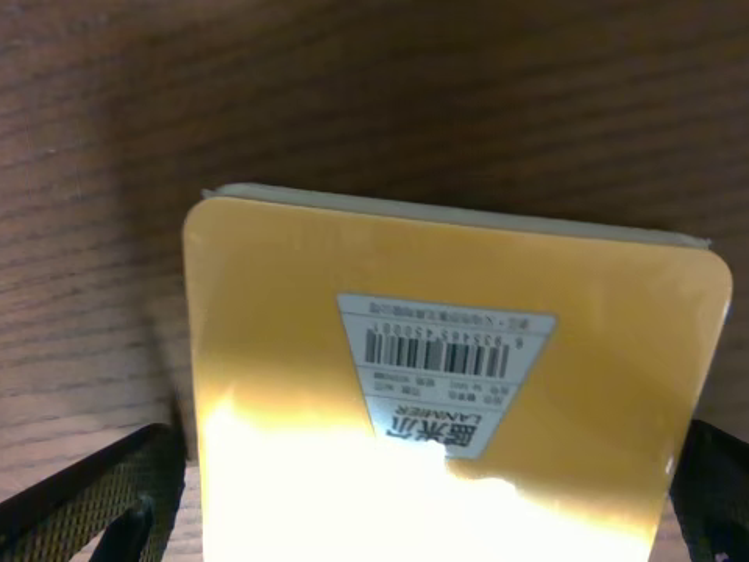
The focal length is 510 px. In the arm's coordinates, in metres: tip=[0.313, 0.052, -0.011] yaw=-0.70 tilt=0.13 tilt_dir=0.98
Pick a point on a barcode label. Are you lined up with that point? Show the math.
Barcode label: pixel (404, 352)
Going straight down, the gripper lands at: (418, 464)
Offset right in the picture ≈ -0.001 m
Offset up in the picture ≈ 0.028 m
Picture right, in the arm's axes = (cos(yaw), sin(yaw)) = (cos(-0.70), sin(-0.70)) = (0.765, -0.644)
Picture up, in the arm's axes = (-sin(yaw), cos(yaw)) = (0.644, 0.765)
Move = offset right × picture right + offset up × picture up = -0.001 × (0.765, -0.644) + 0.028 × (0.644, 0.765) = (0.017, 0.022) m
Target = tip + move = (0.313, 0.052) + (0.017, 0.022) = (0.330, 0.074) m
Length of the move = √(0.017² + 0.022²) = 0.028 m
Lined up (within 0.02 m)? 0.028 ≥ 0.02, so no
